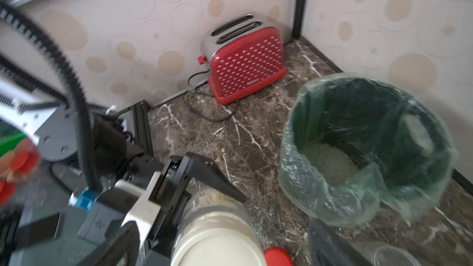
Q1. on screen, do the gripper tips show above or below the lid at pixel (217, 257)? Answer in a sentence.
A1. The gripper tips appear above the lid at pixel (217, 257) in the photo.

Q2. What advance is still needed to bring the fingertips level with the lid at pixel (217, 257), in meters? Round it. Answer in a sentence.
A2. In the pointing direction, the distance still to close between the jaws and the lid at pixel (217, 257) is 0.02 meters.

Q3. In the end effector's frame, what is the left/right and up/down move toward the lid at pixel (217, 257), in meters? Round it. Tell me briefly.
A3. Shift 0.01 meters left and 0.06 meters down.

